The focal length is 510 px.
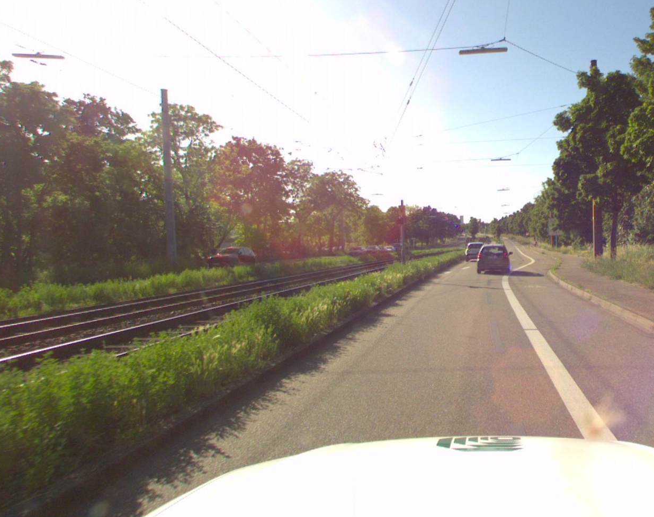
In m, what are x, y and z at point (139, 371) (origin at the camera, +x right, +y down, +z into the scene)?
(-1.40, 0.88, 4.75)

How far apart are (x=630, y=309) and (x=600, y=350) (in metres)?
3.90

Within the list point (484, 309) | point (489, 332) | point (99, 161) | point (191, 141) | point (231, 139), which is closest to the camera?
point (489, 332)

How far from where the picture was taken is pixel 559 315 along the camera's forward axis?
9.96 metres

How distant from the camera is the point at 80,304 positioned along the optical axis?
15576 millimetres

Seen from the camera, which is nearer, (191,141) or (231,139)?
(191,141)

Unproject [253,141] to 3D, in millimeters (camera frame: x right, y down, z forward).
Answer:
(-8162, -14348, 68525)

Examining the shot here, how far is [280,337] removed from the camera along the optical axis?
25.8 feet

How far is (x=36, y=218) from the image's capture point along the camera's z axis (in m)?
32.7

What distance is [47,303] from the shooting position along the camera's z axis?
1525cm

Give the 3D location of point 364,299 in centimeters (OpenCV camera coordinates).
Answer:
(93, 90, 1184)

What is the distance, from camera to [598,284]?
15595 millimetres

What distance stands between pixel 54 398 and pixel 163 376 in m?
0.79

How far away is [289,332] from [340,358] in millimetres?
1000

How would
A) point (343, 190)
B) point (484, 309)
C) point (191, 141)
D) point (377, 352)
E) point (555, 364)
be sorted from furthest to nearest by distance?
point (343, 190) > point (191, 141) > point (484, 309) > point (377, 352) > point (555, 364)

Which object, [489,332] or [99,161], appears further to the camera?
[99,161]

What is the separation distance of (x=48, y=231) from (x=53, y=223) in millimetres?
1445

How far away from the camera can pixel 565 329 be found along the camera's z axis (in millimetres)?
8338

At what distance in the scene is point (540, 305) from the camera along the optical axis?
11.9 metres

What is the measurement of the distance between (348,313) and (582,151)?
16132 mm

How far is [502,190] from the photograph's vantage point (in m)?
62.8

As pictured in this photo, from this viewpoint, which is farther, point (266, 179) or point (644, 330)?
point (266, 179)

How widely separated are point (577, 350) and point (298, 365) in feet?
12.4
